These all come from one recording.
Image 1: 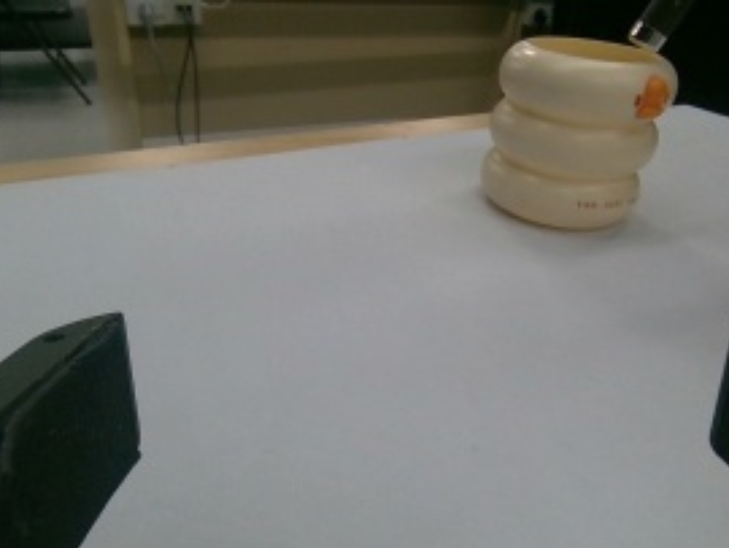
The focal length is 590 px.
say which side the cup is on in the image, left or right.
Right
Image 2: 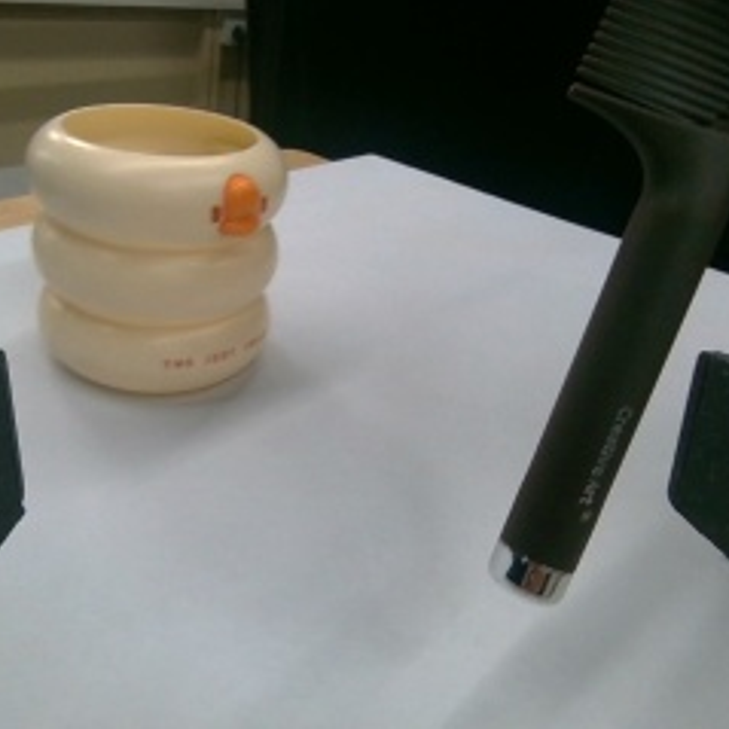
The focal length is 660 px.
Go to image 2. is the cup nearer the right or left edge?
Left
